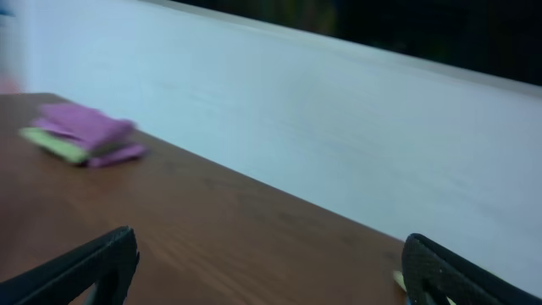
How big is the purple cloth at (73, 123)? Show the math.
Physical size ≈ 16.6 cm
Opposite edges: (42, 113), (121, 139)
Size in pixels = √((121 - 42)² + (139 - 113)²) = 83 px
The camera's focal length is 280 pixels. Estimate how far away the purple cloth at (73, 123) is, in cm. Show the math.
Distance from the camera = focal length · physical size / size in pixels = 280 · 16.6 / 83 = 56.0 cm
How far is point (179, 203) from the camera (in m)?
0.530
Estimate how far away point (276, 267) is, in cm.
43.6
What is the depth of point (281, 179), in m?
0.714
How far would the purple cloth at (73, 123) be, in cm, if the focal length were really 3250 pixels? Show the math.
Distance from the camera = focal length · physical size / size in pixels = 3250 · 16.6 / 83 = 650.0 cm
